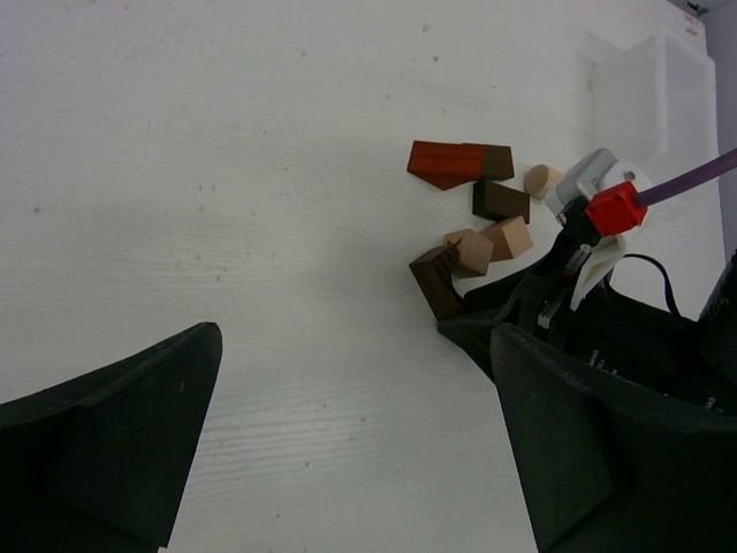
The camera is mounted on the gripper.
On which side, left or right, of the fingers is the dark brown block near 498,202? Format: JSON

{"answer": "right"}

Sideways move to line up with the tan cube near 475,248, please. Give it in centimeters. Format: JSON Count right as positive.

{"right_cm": 9.0}

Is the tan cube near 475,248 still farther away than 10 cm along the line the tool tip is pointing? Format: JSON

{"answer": true}

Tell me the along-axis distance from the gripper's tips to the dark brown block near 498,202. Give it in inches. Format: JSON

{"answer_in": 9.5}

